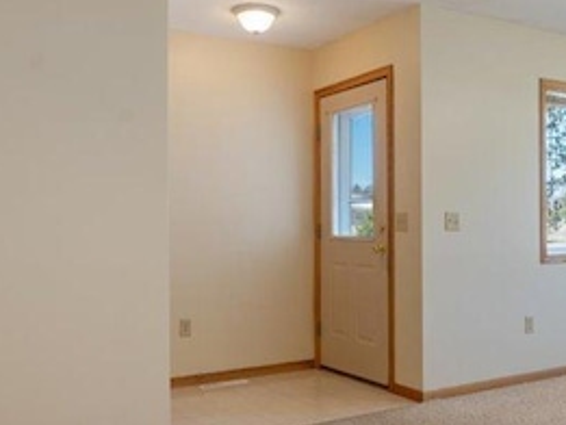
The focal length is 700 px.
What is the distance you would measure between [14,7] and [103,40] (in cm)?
39

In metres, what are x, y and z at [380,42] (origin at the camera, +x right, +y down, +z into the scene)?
(0.69, -1.18, 4.85)

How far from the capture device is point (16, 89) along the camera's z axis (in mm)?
3413

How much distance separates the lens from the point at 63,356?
3.47 m

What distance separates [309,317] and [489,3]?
2.76 metres

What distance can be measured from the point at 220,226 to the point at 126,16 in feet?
6.65

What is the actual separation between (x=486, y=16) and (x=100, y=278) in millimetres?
3008

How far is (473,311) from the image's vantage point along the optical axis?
4596 mm

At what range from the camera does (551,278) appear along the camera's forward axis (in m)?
4.92

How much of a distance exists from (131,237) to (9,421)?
97 centimetres

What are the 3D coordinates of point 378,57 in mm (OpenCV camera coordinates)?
(680, -1077, 4875)

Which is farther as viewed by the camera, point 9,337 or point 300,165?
point 300,165

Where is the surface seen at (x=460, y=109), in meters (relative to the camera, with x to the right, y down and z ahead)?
(1.20, -0.69, 4.59)

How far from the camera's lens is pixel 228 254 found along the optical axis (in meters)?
5.37

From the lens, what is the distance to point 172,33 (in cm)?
523

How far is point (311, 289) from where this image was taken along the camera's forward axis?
5.66 meters

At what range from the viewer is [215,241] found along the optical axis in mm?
5325

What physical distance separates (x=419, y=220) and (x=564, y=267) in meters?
1.38

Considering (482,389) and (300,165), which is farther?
(300,165)

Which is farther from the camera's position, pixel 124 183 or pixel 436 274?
pixel 436 274

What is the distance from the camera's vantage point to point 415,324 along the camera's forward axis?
4.48 m

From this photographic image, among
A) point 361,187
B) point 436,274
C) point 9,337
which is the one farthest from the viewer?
point 361,187

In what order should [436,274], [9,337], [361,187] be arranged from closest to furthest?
1. [9,337]
2. [436,274]
3. [361,187]
